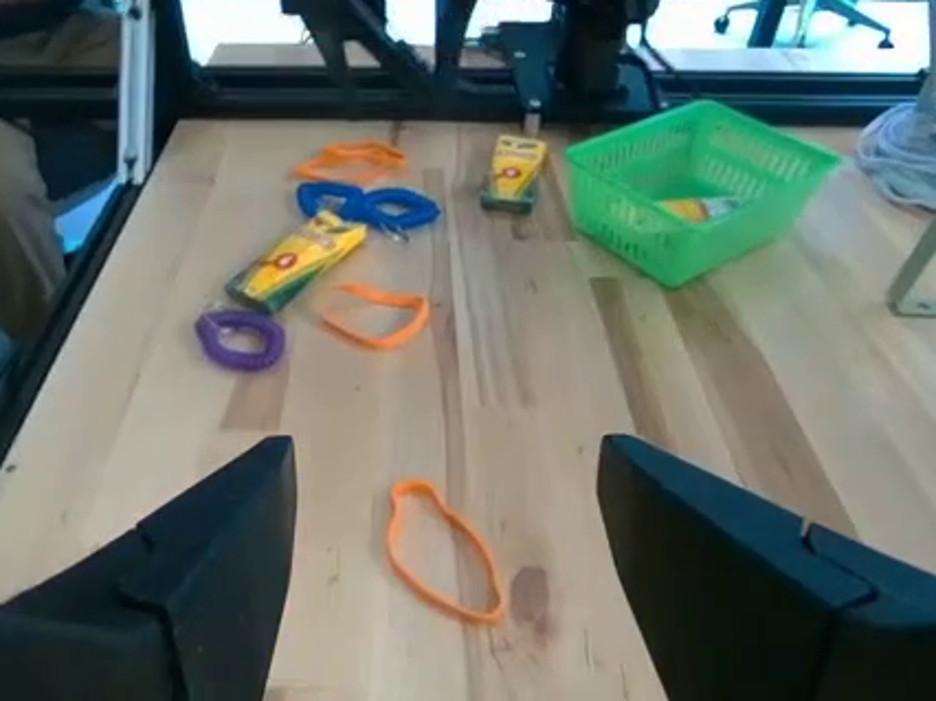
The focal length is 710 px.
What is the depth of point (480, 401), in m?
0.379
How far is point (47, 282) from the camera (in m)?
1.150
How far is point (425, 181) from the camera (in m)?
0.545
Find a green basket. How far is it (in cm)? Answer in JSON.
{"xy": [699, 152], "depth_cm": 52.9}
